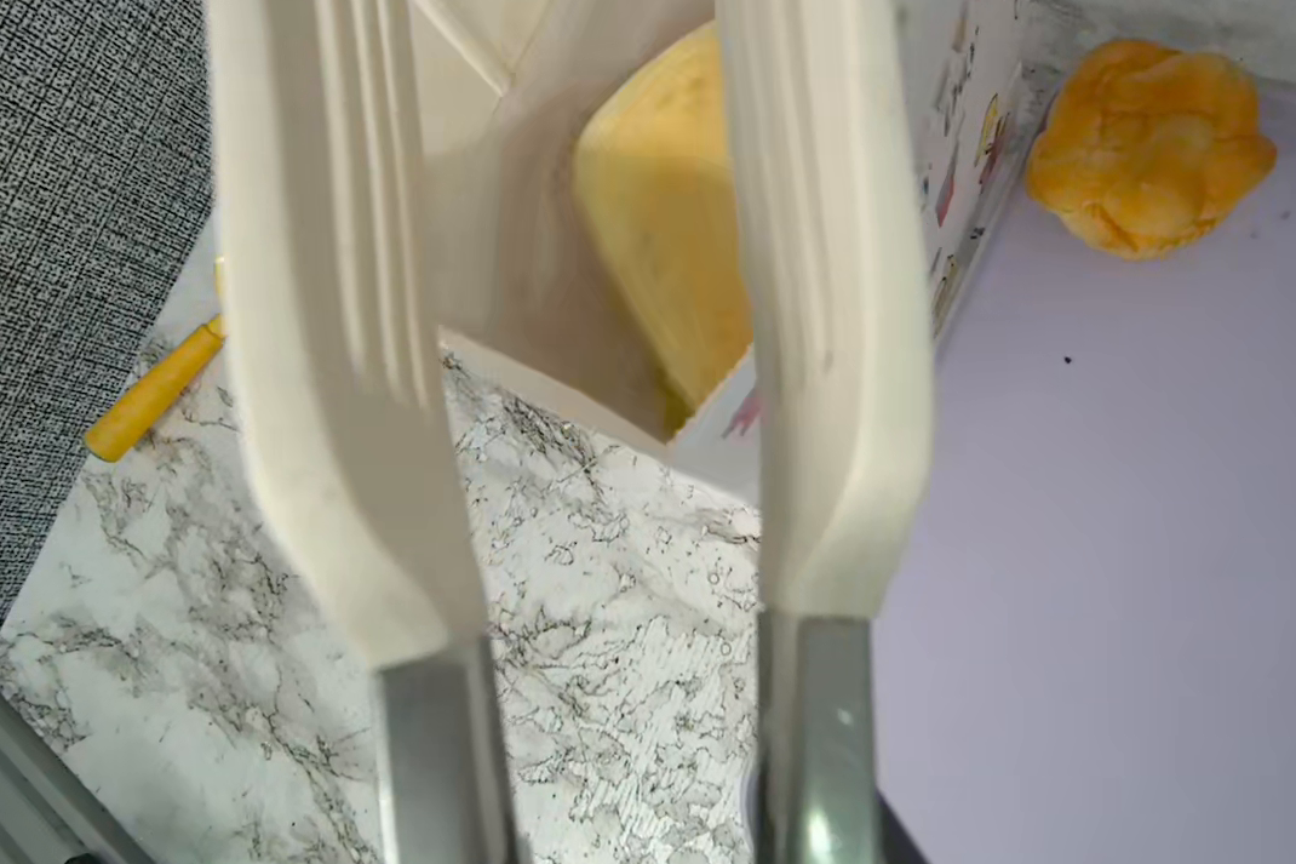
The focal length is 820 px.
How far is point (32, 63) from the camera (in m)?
0.529
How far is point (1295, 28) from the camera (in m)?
0.367
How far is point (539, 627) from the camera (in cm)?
42.1
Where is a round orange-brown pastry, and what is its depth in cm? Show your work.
Pixel: (1151, 153)
Endpoints: (1072, 74), (1227, 213)
Size in pixels = √((1227 − 1072)² + (213 − 74)²) = 208 px
Real size ≈ 8.2 cm
Distance = focal length × real size / size in pixels = 820 × 8.2 / 208 = 32.3 cm
